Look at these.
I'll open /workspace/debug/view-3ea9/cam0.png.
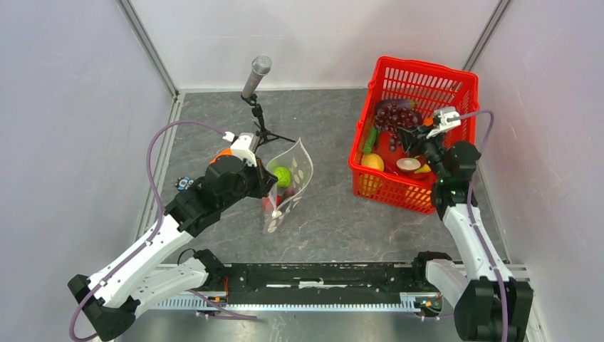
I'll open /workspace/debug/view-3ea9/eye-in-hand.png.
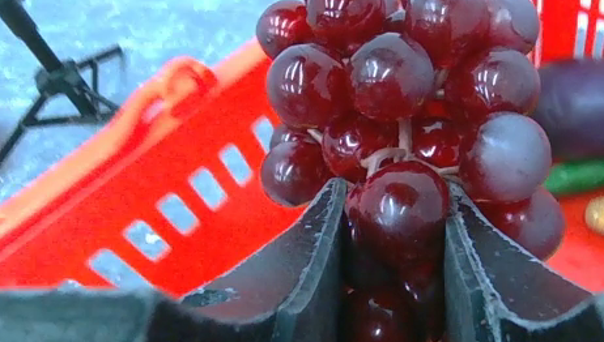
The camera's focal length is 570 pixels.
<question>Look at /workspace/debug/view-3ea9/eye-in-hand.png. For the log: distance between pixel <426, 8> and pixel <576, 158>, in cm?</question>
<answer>~30.1 cm.</answer>
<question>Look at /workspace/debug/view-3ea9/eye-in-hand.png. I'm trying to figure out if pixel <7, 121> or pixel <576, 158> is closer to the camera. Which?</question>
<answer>Pixel <576, 158>.</answer>
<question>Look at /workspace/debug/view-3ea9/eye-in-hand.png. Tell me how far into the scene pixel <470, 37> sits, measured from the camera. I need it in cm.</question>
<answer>~13.3 cm.</answer>
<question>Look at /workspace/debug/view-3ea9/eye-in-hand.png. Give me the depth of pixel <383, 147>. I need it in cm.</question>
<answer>~13.7 cm.</answer>
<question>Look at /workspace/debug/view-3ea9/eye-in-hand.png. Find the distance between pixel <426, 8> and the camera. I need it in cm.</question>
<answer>~13.2 cm.</answer>
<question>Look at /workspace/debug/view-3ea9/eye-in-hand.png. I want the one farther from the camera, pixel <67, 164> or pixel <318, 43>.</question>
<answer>Pixel <67, 164>.</answer>
